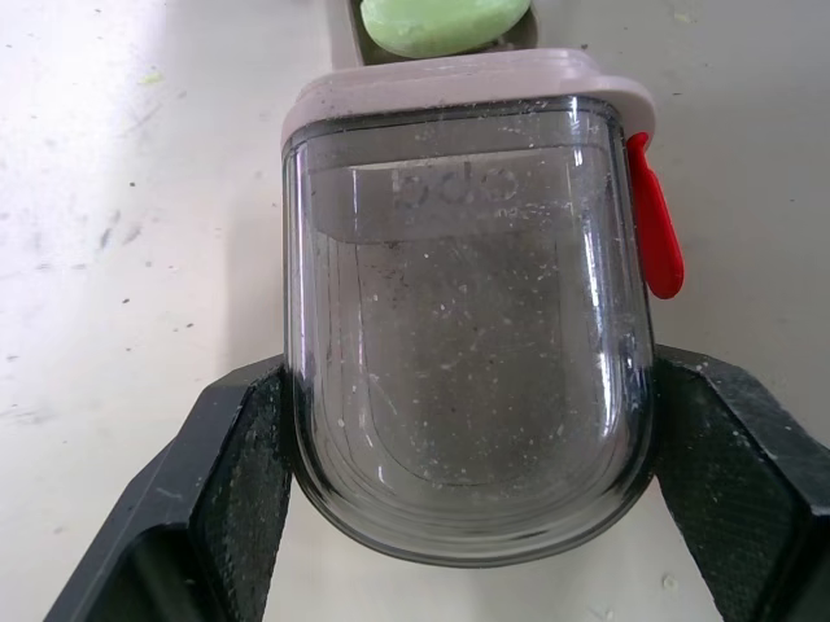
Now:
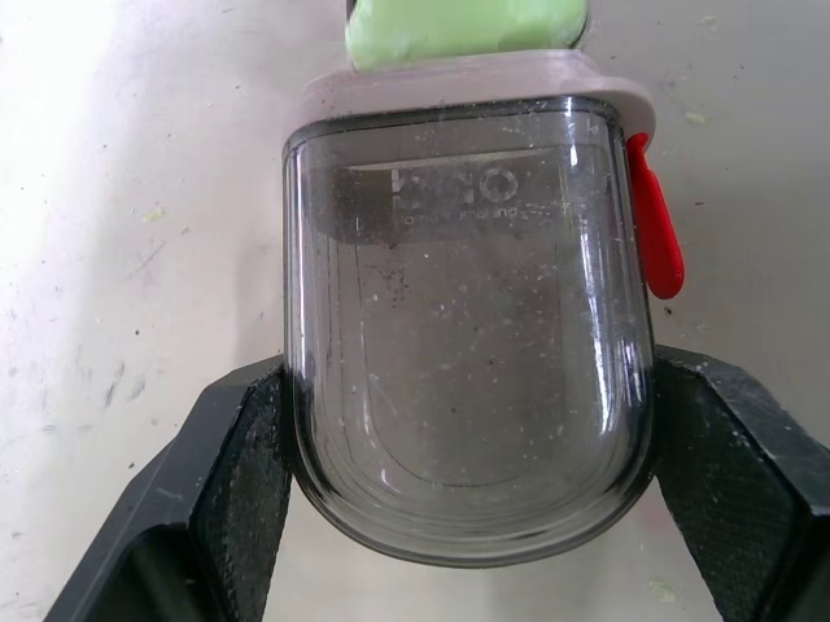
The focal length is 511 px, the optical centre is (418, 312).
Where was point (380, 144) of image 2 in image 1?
moved
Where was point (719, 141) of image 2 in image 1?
[700, 45]
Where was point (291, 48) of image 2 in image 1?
out of view
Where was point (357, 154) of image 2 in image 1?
moved
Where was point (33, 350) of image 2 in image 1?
[21, 204]
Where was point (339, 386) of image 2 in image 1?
moved
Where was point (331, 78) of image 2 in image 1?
moved
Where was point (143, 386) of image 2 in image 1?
[135, 239]
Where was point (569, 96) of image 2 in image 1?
moved
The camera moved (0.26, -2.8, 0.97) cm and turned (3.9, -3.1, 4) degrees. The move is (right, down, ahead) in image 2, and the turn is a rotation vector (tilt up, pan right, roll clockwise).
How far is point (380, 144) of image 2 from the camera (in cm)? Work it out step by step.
Same point in image 1: it moved, so can't triangulate
Depth by eye: about 9.1 cm
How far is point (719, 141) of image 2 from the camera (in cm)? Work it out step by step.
Same point in image 1: (700, 45)
Lens distortion: small
Corrected for the turn = (700, 45) rotated by (-3.9, 3.1, -4) degrees = (708, 61)
Parallax in y = 61 - 141 = -80 px
Pixels from centre = 61 - 312 = -251 px
Depth = (focal length * move down - pixels from centre * move ahead) / parallax = (511 * (-2.8) - (-251) * 0.97) / (-80) = (-1430.8 - (-243.47)) / (-80) = -1187.33 / (-80) = 14.8 cm
